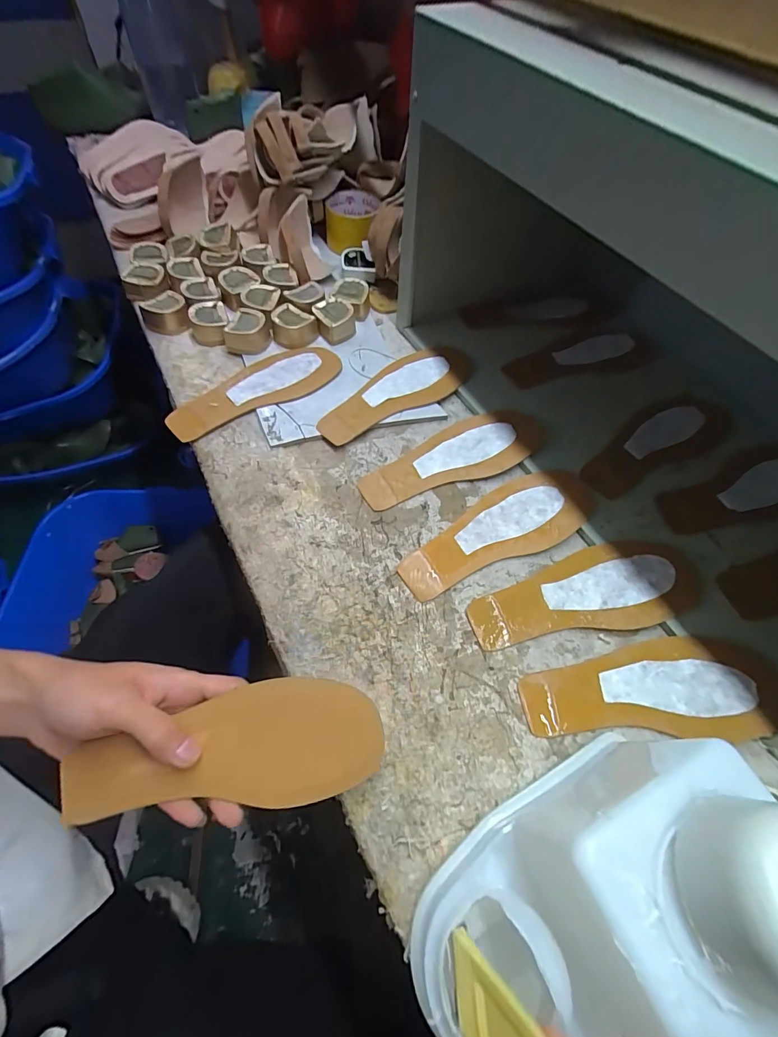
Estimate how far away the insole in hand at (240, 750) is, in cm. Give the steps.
Opposite edges: (62, 761), (383, 735)
Physical span ≈ 22.0 cm
Span in the image = √((383 - 62)² + (761 - 735)²) = 322 px
Focal length ≈ 410 px
Depth = focal length × physical span / span in the image = 410 × 22.0 / 322 = 28.0 cm
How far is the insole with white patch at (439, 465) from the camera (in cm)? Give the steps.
Opposite edges: (358, 486), (542, 429)
Physical span ≈ 21.0 cm
Span in the image = √((542 - 358)² + (486 - 429)²) = 193 px
Depth = focal length × physical span / span in the image = 410 × 21.0 / 193 = 44.6 cm
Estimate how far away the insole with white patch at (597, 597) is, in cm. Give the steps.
Opposite edges: (466, 611), (700, 578)
Physical span ≈ 21.5 cm
Span in the image = √((700 - 466)² + (611 - 578)²) = 236 px
Depth = focal length × physical span / span in the image = 410 × 21.5 / 236 = 37.4 cm
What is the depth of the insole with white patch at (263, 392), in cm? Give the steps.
Opposite edges: (166, 425), (338, 356)
Physical span ≈ 21.7 cm
Span in the image = √((338 - 166)² + (425 - 356)²) = 185 px
Depth = focal length × physical span / span in the image = 410 × 21.7 / 185 = 48.1 cm
